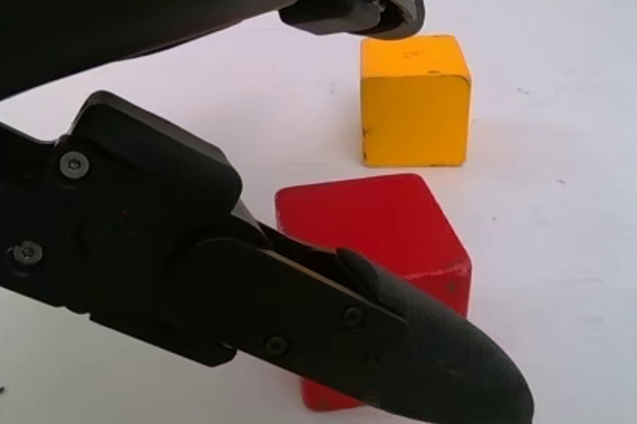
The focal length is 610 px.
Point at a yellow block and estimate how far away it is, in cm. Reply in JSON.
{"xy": [413, 78], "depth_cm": 25.5}
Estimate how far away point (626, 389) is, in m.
0.180
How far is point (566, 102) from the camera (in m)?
0.321
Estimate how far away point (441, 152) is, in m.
0.276
